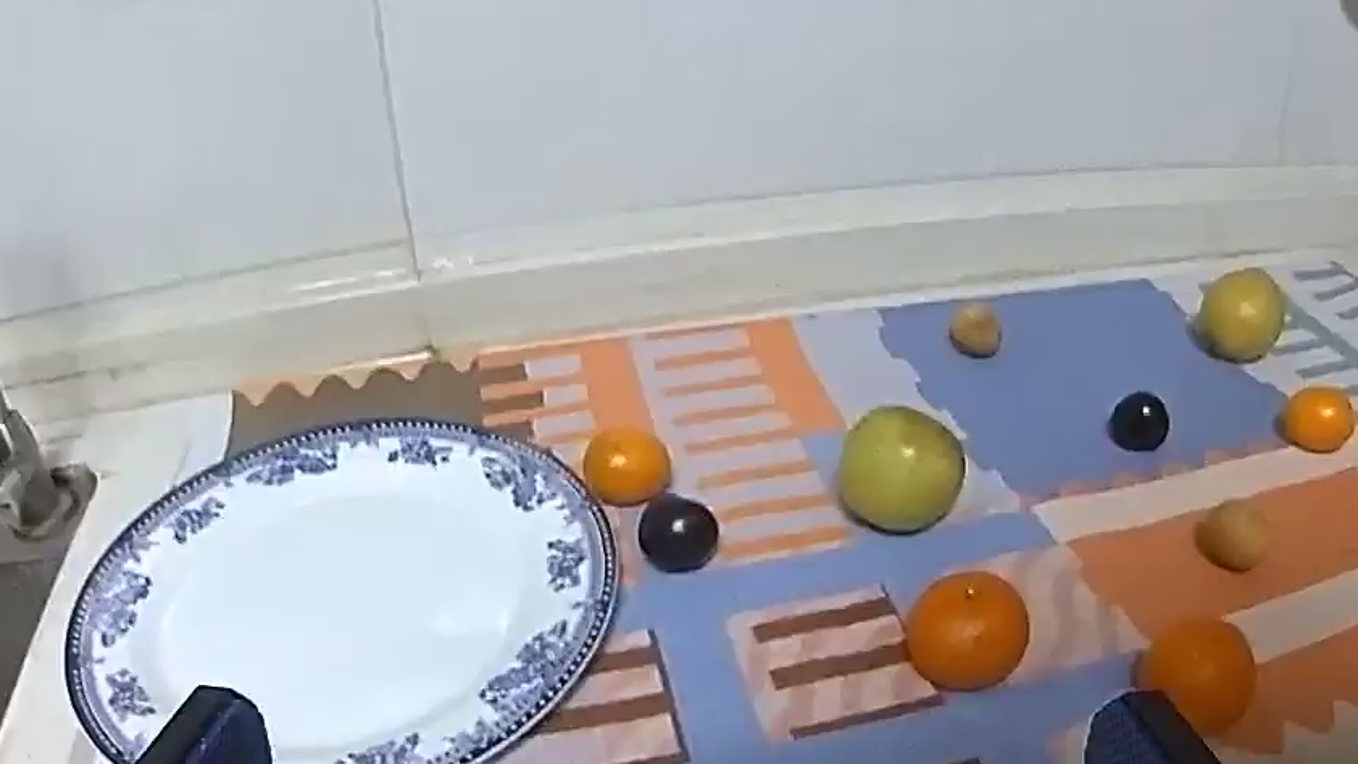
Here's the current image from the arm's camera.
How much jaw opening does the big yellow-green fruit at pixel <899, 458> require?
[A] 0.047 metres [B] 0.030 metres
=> A
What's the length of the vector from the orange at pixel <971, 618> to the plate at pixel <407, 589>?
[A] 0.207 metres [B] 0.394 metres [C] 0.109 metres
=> A
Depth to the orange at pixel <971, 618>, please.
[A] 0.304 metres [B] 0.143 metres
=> A
